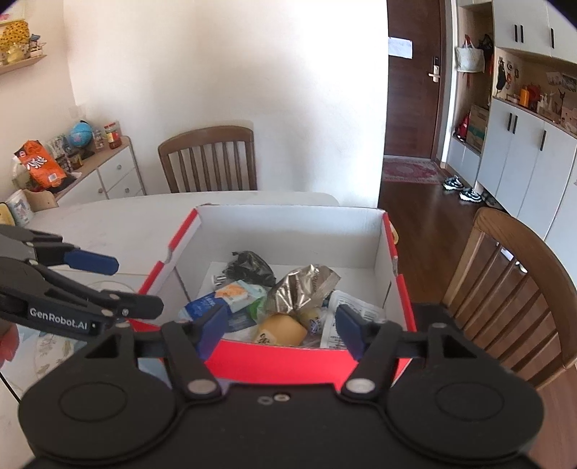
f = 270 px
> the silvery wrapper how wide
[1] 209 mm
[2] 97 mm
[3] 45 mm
3
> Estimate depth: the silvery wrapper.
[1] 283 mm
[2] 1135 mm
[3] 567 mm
1
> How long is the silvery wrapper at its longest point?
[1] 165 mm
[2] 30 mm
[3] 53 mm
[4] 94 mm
4
